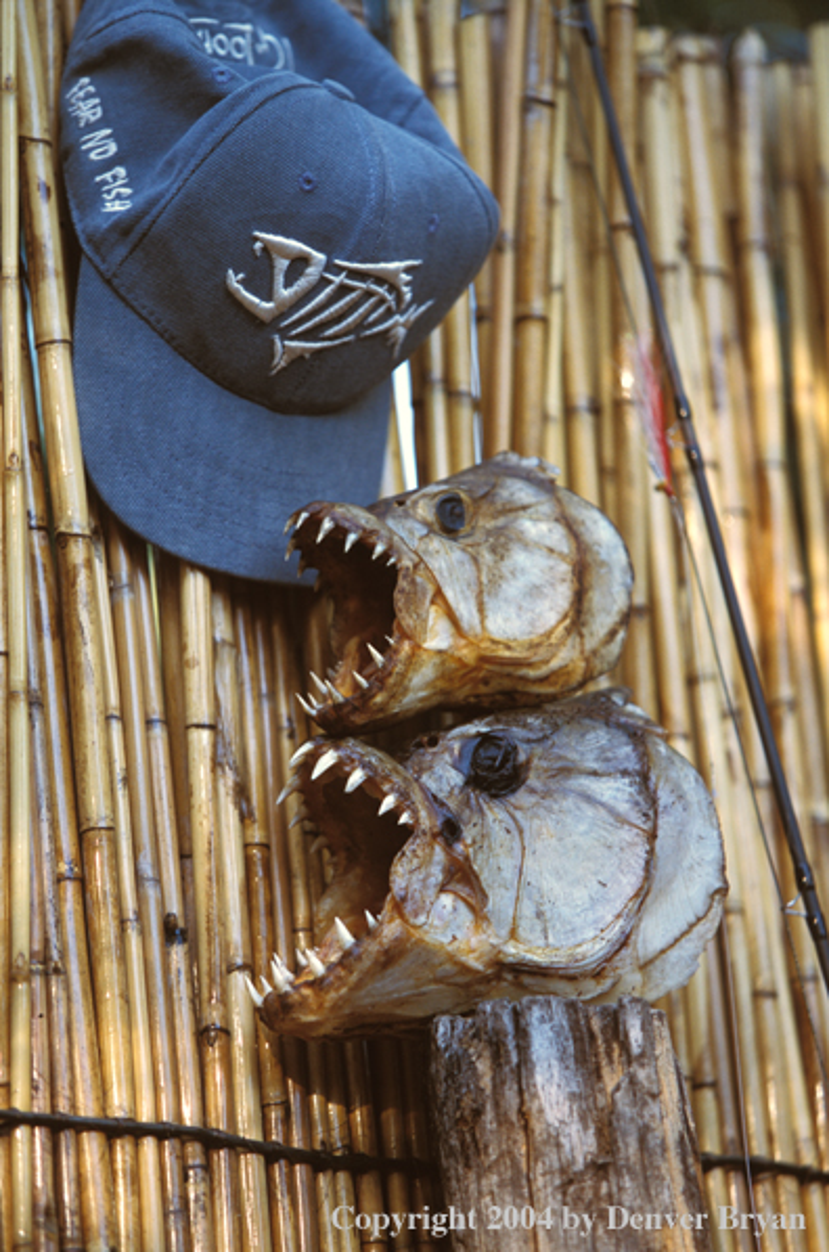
[request] How far does the fish skull at x=503, y=867 sit from the fish skeleton logo on cap at x=333, y=300? Round it. Answer in a sentence.
[reply] Measured point to point, the fish skeleton logo on cap at x=333, y=300 and the fish skull at x=503, y=867 are 32 cm apart.
[request] Along whichever side is longest, how long is the cap brim at x=208, y=444? Round it. Answer in a sentence.
[reply] The real-world length of the cap brim at x=208, y=444 comes to approximately 17 cm.
[request] I'd like the real length of the fish skull at x=503, y=867, please. Round it. Answer in a sentence.
[reply] Lengthwise, the fish skull at x=503, y=867 comes in at around 25 cm.
[request] Give me the longest visible dimension of the fish skeleton logo on cap at x=333, y=300. Round it. Answer in a sentence.
[reply] The actual length of the fish skeleton logo on cap at x=333, y=300 is close to 11 cm.
[request] What's the distance to the fish skull at x=503, y=867 from the camera position? Round it. Answer in a sentence.
[reply] The depth at the fish skull at x=503, y=867 is 99 cm.
